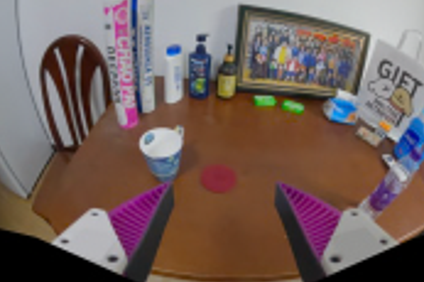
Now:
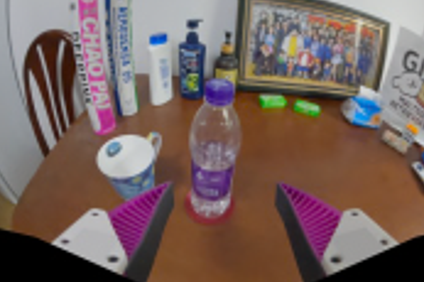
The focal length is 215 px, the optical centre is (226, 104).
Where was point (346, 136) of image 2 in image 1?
[324, 130]
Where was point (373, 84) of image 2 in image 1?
[353, 86]
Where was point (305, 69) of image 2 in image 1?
[292, 74]
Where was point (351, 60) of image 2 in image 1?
[333, 66]
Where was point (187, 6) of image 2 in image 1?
[194, 19]
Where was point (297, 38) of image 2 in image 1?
[287, 48]
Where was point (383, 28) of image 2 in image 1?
[364, 39]
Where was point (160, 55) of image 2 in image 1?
[175, 63]
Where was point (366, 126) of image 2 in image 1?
[343, 122]
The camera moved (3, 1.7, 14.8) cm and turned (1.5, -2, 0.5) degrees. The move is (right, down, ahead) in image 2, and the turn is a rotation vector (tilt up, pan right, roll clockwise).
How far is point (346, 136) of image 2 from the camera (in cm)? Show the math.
Match in image 1: (324, 130)
Lens distortion: too large to triangulate
Depth by eye ≈ 55.0 cm
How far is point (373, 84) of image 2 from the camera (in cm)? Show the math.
Match in image 1: (353, 86)
Lens distortion: too large to triangulate
Depth by eye ≈ 72.2 cm
